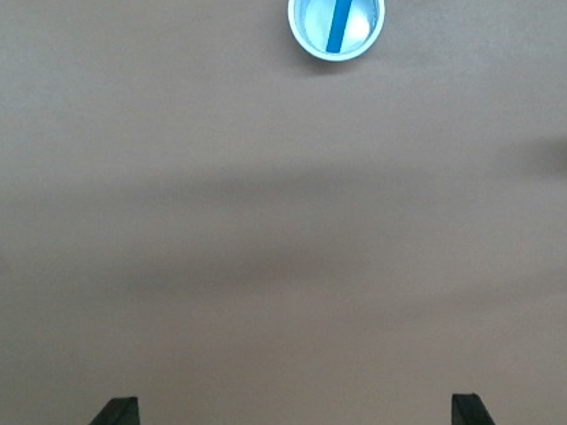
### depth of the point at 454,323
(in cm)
~64.0 cm

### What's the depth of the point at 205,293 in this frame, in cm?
~67.2 cm

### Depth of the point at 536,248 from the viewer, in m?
~0.606 m

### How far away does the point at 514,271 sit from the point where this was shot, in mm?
~615 mm

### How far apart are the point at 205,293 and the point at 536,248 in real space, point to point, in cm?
~40.7 cm

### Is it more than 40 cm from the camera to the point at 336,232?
yes

